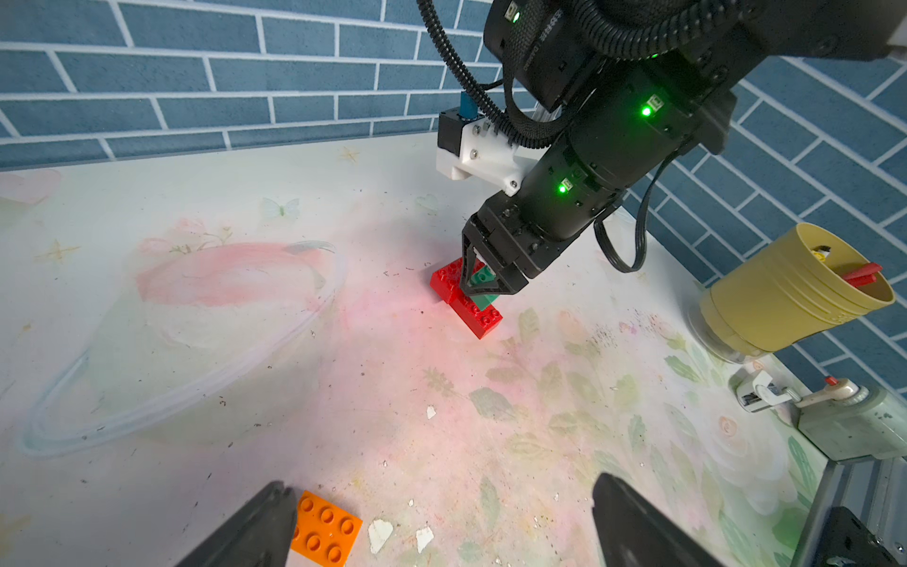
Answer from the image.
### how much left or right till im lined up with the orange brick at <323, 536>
It's 0.082 m left.

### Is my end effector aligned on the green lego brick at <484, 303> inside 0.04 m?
No

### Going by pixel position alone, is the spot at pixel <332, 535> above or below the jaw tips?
The spot at pixel <332, 535> appears below the jaw tips in the picture.

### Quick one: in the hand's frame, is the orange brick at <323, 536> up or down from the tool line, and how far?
Moving 0.143 m down aligns it.

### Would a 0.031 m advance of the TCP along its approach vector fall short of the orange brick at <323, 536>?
Yes

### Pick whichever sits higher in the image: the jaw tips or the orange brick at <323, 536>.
In the image, the jaw tips appear higher than the orange brick at <323, 536>.

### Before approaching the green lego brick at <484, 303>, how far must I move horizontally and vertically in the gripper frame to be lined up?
Shift 0.042 m right and 0.058 m down.

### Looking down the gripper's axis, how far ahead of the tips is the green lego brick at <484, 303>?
About 0.226 m along the axis.

